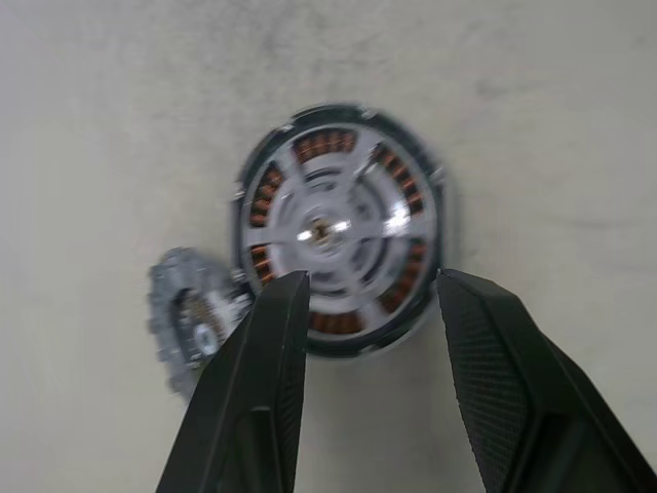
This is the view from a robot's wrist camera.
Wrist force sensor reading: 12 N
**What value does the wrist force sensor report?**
12 N

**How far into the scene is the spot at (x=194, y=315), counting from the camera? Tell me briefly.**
Roughly 0.178m from the viewpoint.

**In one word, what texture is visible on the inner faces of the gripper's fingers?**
Ridged

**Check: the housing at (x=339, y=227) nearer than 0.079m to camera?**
no

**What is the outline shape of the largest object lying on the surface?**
Its outline is round.

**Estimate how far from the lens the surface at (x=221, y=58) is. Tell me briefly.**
Estimated at 0.181m.

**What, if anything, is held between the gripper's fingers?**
Nothing appears to be held

